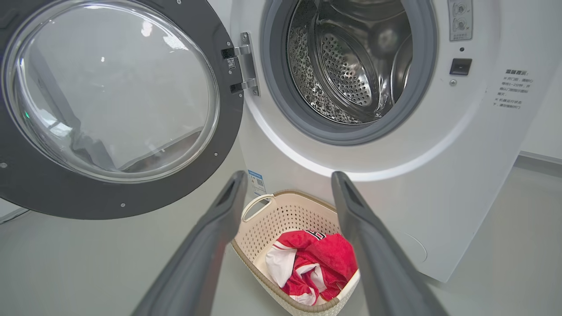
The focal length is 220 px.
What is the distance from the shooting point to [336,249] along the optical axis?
0.489m

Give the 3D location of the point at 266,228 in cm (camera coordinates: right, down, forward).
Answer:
(-3.8, 15.5, 62.6)

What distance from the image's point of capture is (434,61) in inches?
11.82

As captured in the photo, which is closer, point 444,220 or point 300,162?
point 444,220

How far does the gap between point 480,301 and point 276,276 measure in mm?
468

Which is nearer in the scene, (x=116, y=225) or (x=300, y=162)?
(x=300, y=162)

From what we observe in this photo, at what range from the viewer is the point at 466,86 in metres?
0.289

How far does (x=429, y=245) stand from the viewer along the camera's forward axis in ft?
1.473

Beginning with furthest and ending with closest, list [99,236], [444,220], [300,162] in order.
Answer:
[99,236] → [300,162] → [444,220]

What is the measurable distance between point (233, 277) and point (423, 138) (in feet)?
1.853

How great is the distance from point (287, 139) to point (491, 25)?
411 mm

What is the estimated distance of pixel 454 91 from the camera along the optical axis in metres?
0.302

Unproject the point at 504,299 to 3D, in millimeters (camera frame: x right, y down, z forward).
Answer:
(509, 284, 448)

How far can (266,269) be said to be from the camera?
57.2 cm

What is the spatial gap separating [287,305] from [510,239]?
64.4 cm

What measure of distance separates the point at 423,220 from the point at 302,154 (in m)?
0.303

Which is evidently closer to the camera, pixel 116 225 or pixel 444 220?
pixel 444 220

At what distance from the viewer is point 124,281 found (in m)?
0.624

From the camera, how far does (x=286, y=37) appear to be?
43.1cm

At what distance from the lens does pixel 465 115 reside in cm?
30.3

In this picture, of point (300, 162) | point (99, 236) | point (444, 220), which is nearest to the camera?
point (444, 220)

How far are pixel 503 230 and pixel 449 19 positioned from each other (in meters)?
0.648

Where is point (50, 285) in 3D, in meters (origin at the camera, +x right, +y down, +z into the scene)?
(-0.710, 0.346, 0.623)
